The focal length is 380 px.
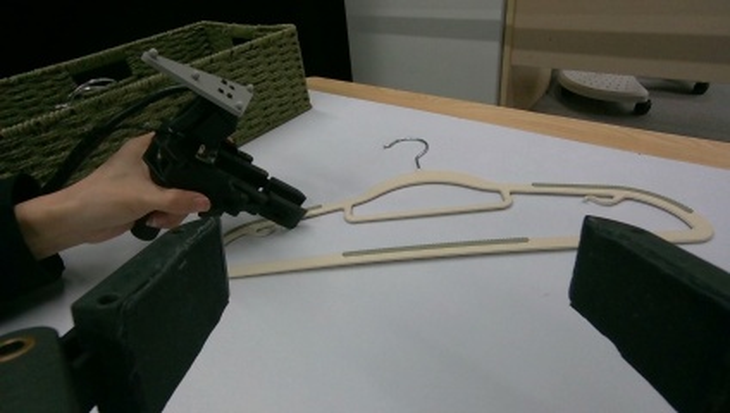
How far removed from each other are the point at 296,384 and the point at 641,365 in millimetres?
198

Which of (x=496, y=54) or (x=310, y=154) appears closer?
(x=310, y=154)

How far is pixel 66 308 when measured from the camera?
0.308 meters

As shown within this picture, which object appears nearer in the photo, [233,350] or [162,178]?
[233,350]

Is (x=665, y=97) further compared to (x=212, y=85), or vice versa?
(x=665, y=97)

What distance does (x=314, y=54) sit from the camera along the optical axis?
1.522m

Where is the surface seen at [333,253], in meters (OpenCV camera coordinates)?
(-0.026, 0.040, 0.316)

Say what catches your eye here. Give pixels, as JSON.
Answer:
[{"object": "hanger", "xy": [448, 246]}]

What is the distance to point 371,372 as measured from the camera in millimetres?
229

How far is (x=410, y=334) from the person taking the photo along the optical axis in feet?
0.808

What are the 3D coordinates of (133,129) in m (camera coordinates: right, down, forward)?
(-0.250, -0.083, 0.403)

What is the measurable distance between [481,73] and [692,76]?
0.664 meters

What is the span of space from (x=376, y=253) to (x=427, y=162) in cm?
14.9

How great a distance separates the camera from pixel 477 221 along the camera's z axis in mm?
326

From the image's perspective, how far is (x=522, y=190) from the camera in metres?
0.347

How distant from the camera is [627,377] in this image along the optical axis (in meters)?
0.205

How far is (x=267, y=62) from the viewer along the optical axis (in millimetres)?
501

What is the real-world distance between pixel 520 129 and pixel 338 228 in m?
0.290
